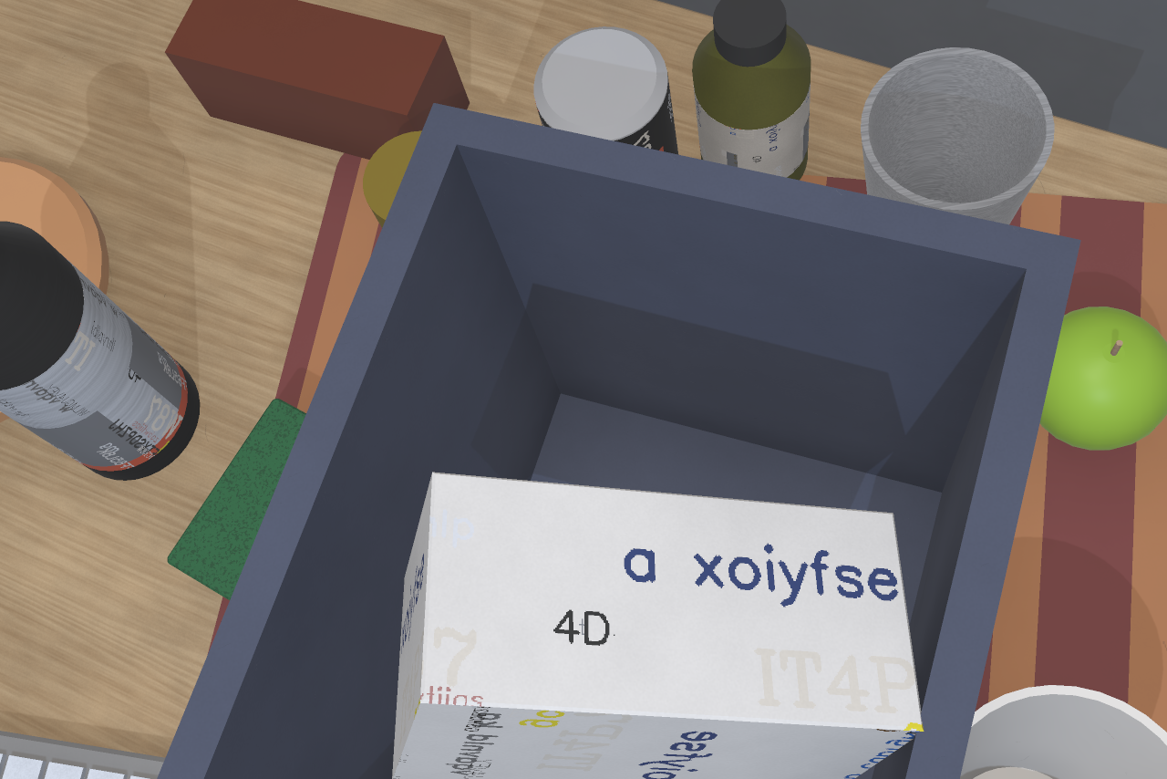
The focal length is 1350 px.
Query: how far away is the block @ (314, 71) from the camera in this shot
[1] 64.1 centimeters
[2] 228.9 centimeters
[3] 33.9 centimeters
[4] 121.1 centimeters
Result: 1
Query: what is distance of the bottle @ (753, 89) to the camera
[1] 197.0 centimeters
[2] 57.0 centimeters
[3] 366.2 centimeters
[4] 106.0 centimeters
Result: 2
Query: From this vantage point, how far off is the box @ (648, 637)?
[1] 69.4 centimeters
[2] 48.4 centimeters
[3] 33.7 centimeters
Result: 3
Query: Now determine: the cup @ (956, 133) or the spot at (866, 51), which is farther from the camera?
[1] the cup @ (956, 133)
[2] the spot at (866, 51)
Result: 2
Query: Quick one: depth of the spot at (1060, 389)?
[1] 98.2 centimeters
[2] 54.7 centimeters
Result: 2
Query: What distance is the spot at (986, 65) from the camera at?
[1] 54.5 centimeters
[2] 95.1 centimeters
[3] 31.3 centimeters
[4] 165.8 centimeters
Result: 1
